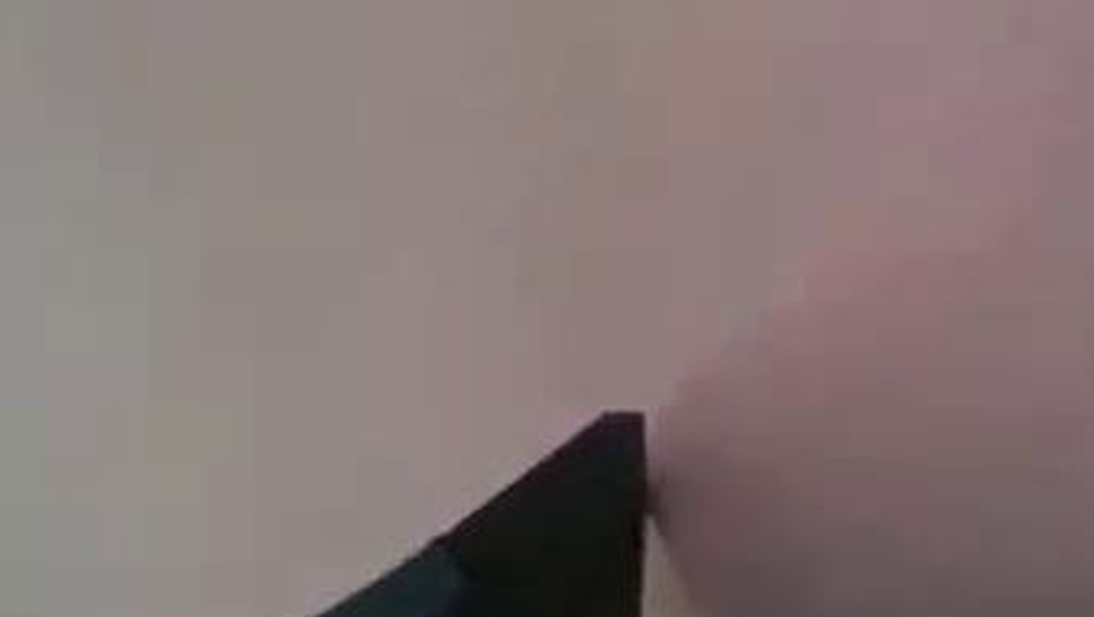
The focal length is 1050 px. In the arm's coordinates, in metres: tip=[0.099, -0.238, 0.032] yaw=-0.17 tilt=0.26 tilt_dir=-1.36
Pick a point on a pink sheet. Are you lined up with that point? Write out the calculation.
Pink sheet: pixel (339, 73)
Spot straight below the gripper: (775, 456)
Error right in the picture: about -0.043 m
Error up in the picture: about 0.032 m
Picture right, in the arm's axes = (cos(yaw), sin(yaw)) = (cos(-0.17), sin(-0.17)) = (0.986, -0.169)
Picture up, in the arm's axes = (-sin(yaw), cos(yaw)) = (0.169, 0.986)
Move = error right * picture right + error up * picture up = -0.043 * (0.986, -0.169) + 0.032 * (0.169, 0.986) = (-0.037, 0.039) m
Target = tip + move = (0.099, -0.238) + (-0.037, 0.039) = (0.062, -0.199) m
Length of the move = sqrt((-0.037)^2 + 0.039^2) = 0.054 m
Lined up (within 0.02 m)? 0.054 >= 0.02, so no
